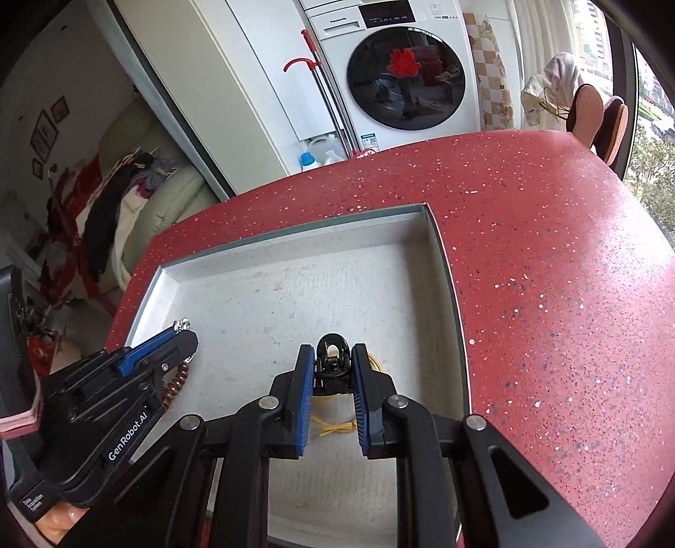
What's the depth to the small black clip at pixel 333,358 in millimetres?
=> 115 mm.
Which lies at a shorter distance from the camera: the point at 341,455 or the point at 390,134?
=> The point at 341,455.
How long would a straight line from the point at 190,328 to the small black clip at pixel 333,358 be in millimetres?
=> 175 mm.
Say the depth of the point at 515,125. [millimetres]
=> 819 mm.
